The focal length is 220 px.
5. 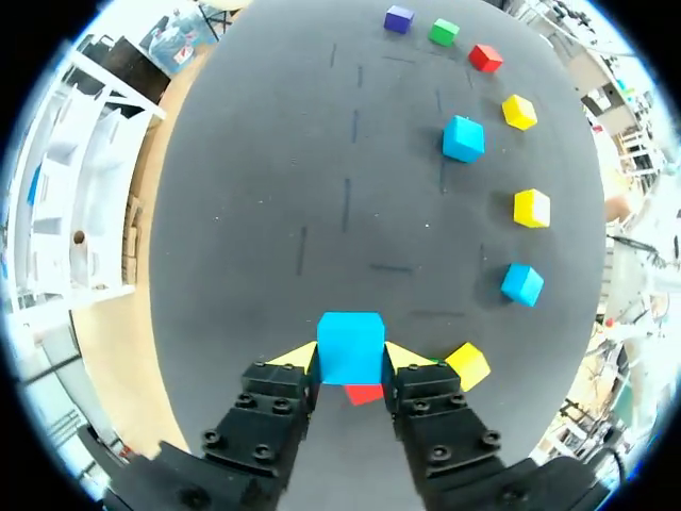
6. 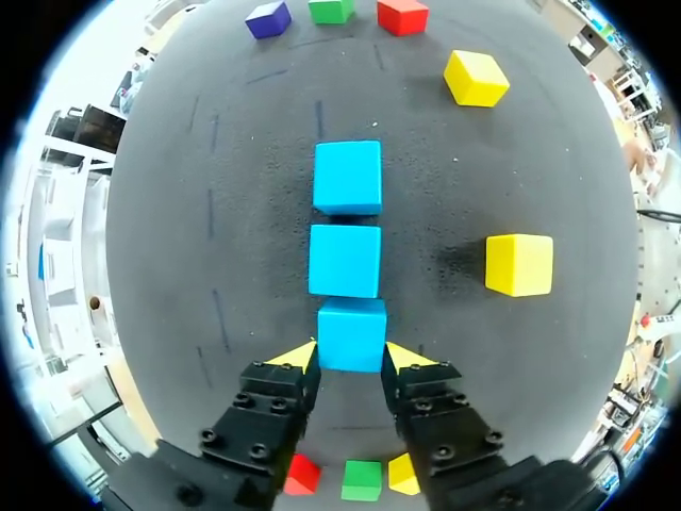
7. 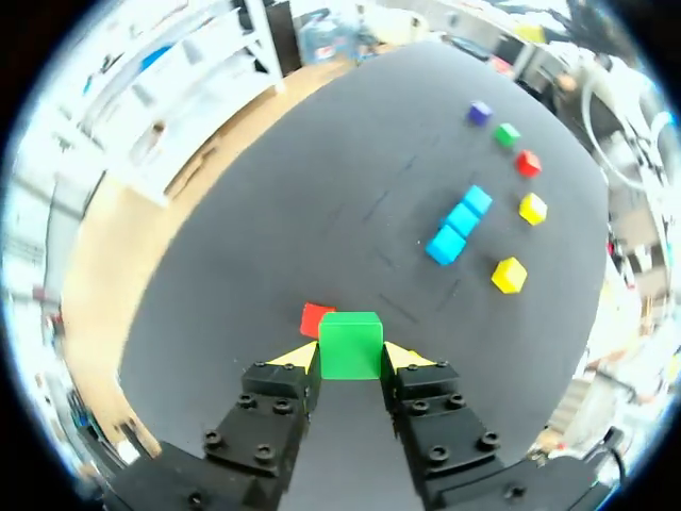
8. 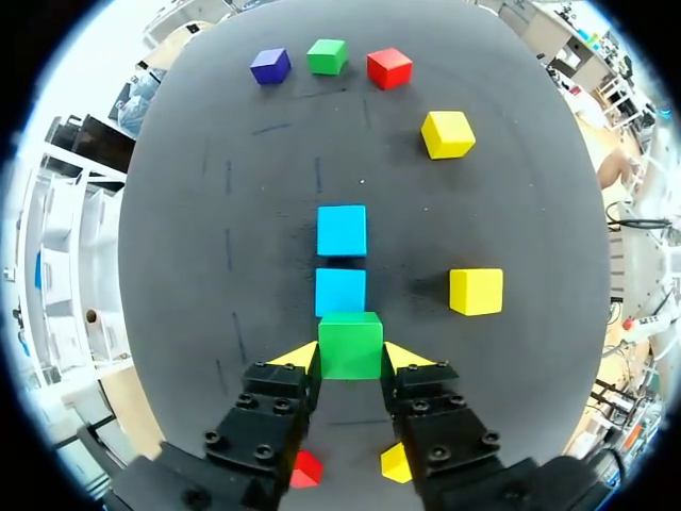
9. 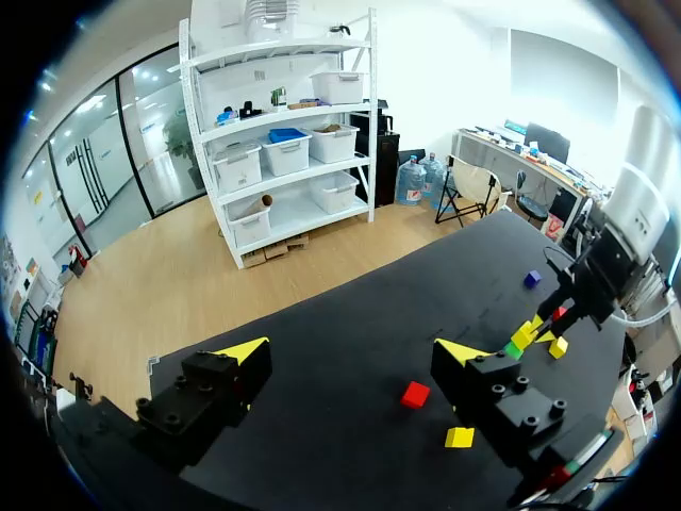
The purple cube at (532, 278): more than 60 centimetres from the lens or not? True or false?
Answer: false
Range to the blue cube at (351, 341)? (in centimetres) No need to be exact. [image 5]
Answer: about 10 centimetres
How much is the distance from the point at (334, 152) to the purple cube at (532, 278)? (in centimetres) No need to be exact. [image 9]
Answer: about 133 centimetres
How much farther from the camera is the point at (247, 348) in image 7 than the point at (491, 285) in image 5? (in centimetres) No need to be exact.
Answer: 5 centimetres
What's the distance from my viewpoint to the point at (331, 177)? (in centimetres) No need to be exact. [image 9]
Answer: about 167 centimetres
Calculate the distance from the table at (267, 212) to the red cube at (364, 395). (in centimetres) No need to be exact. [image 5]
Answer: about 17 centimetres
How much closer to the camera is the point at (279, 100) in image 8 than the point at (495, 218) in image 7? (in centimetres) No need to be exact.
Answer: 9 centimetres
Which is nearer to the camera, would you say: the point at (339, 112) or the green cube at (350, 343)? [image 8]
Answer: the green cube at (350, 343)
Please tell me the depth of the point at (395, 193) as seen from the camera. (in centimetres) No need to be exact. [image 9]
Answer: about 207 centimetres
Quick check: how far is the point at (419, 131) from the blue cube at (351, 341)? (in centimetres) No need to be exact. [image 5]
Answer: about 19 centimetres
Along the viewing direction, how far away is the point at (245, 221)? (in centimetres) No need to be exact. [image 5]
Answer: about 18 centimetres
